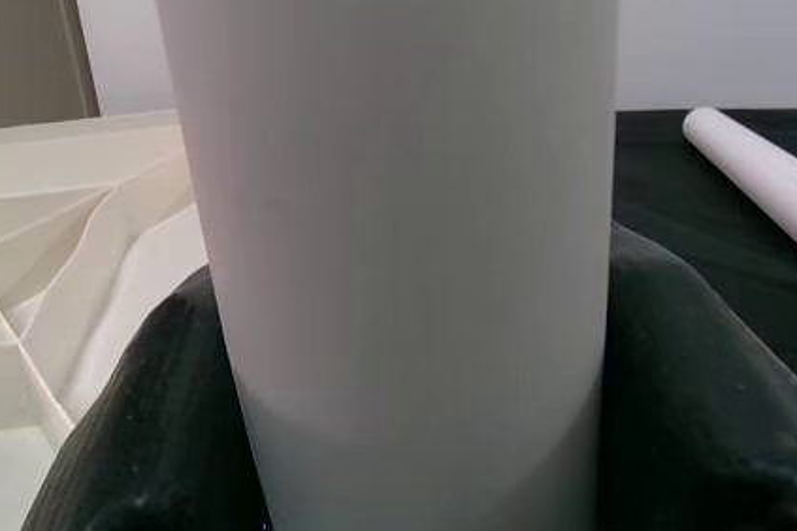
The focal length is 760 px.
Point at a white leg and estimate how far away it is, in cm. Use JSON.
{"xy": [456, 204], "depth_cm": 5.4}
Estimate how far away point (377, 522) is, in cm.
6.3
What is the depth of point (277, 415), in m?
0.063
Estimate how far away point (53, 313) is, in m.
0.313
